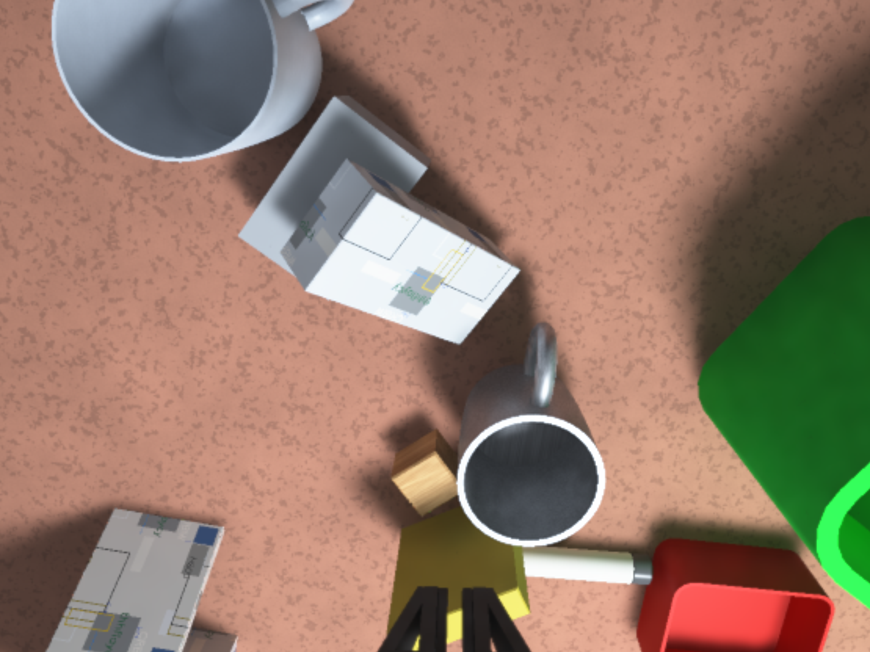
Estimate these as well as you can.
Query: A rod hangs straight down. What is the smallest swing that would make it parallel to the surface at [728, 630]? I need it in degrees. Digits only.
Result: 90
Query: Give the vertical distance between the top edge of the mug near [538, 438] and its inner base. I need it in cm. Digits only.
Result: 6.8
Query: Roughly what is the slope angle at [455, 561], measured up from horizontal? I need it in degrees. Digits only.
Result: 90
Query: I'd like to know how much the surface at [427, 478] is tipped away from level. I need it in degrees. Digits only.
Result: 0
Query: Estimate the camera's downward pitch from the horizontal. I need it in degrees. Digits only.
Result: 71
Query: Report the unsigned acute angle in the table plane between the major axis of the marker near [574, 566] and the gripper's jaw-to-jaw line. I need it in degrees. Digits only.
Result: 4
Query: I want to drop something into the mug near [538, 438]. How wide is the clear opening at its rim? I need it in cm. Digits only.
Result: 6.5
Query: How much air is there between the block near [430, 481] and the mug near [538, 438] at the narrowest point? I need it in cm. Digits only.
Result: 0.9
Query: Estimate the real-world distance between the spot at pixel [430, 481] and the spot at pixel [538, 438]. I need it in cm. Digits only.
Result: 6.7
